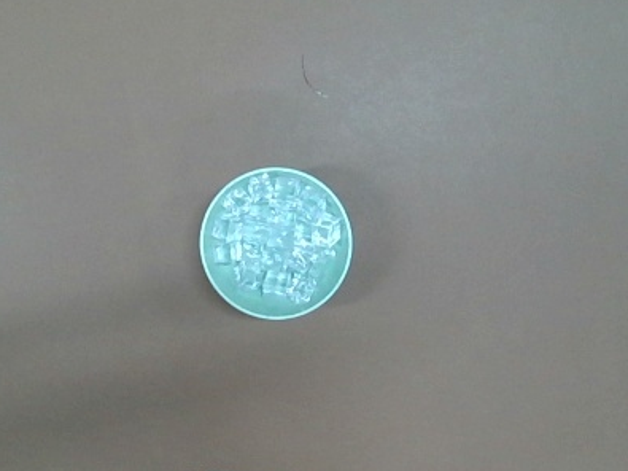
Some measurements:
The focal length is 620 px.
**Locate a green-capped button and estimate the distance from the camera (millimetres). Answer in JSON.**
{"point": null, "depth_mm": null}

